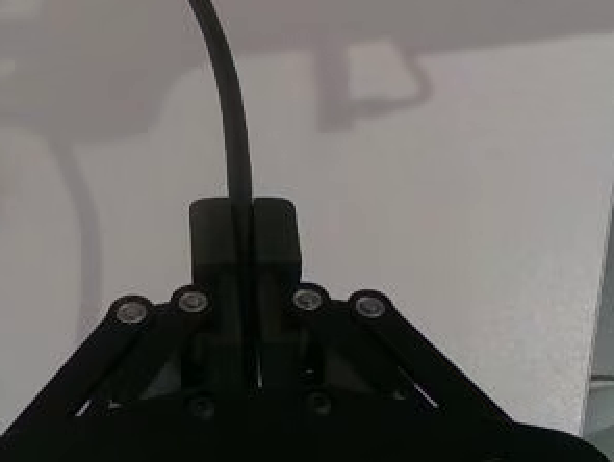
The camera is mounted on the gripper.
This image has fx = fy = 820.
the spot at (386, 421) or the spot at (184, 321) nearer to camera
spot at (386, 421)

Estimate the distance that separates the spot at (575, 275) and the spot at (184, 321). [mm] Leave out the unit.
148

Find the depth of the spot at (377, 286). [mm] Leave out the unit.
244

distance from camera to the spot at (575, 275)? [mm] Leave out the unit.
256

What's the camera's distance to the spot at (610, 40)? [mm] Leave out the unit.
300

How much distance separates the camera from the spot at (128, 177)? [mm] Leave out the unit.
248

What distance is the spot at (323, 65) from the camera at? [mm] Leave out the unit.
281

